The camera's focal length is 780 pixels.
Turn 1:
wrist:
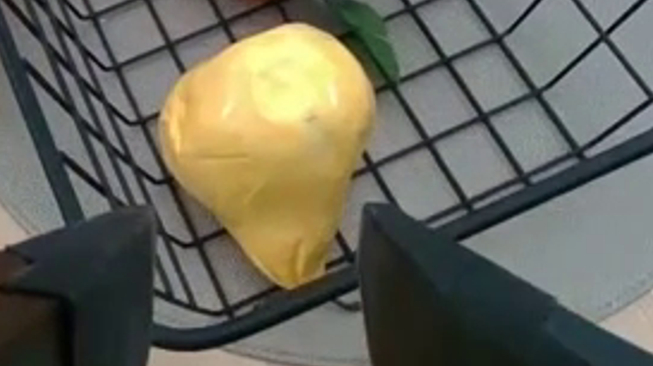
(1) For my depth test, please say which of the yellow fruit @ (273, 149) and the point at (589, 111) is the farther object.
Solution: the point at (589, 111)
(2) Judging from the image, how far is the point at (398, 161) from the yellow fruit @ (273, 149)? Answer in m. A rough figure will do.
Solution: 0.09 meters
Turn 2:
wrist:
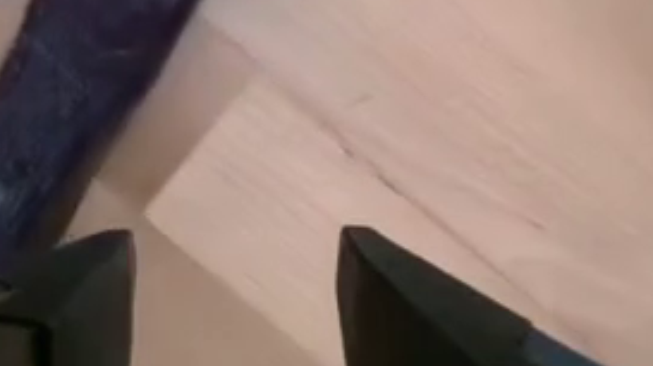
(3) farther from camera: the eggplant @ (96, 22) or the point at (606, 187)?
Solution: the point at (606, 187)
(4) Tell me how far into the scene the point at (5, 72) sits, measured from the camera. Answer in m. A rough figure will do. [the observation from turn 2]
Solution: 0.14 meters
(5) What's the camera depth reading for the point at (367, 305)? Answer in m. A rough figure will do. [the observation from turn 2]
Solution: 0.09 meters
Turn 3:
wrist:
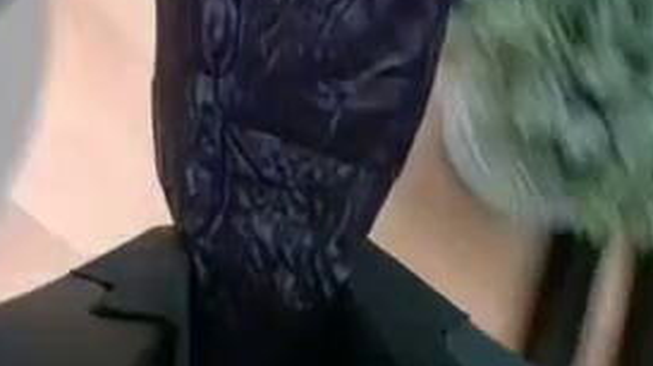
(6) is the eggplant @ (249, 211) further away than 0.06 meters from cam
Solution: yep
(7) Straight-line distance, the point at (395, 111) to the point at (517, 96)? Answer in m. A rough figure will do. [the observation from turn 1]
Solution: 0.05 meters
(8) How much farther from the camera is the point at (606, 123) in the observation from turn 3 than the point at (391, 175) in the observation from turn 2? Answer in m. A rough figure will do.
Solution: 0.16 meters
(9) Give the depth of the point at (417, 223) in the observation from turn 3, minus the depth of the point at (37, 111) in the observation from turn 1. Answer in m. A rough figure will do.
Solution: 0.20 meters
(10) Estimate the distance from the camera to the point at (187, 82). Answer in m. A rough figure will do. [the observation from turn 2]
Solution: 0.18 meters
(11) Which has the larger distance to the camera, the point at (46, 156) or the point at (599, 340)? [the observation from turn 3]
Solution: the point at (599, 340)
